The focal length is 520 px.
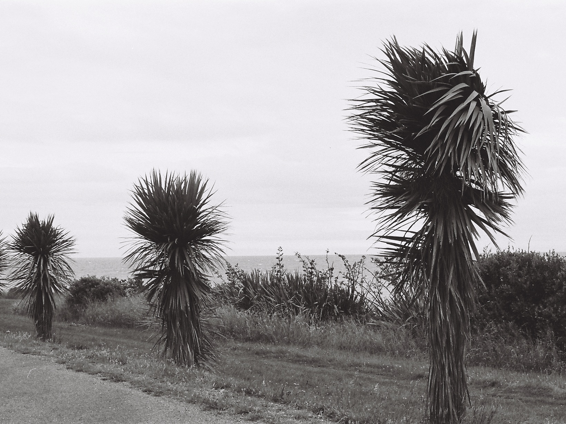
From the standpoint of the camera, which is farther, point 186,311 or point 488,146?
point 186,311

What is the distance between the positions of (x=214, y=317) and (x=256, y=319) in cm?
343

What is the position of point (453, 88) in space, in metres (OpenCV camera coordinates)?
(1.77, -1.28, 5.45)

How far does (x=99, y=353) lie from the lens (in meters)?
9.28

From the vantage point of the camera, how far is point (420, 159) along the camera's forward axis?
609 cm

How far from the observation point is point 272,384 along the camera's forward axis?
25.6ft

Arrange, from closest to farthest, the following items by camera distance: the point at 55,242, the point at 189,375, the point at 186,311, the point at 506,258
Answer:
the point at 189,375 < the point at 186,311 < the point at 506,258 < the point at 55,242

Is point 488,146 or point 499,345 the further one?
point 499,345

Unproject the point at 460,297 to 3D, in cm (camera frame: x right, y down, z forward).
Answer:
(196, 95, 581)

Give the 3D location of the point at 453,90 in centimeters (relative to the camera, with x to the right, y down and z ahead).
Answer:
(177, -126, 543)

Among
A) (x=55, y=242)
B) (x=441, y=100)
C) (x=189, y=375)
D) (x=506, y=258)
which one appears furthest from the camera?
(x=55, y=242)

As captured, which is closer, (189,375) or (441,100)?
(441,100)

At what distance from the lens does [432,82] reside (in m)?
5.56

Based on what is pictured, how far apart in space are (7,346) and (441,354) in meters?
8.60

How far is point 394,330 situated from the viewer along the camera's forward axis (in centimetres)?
1200

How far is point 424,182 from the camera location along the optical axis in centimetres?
591

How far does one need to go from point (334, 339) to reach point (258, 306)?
141 inches

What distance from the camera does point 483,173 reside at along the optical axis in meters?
5.34

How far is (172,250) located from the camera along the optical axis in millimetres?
9234

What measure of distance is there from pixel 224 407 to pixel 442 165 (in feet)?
11.8

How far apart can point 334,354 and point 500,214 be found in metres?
5.97

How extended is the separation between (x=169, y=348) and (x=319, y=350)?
3.59 m

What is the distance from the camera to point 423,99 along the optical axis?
580cm
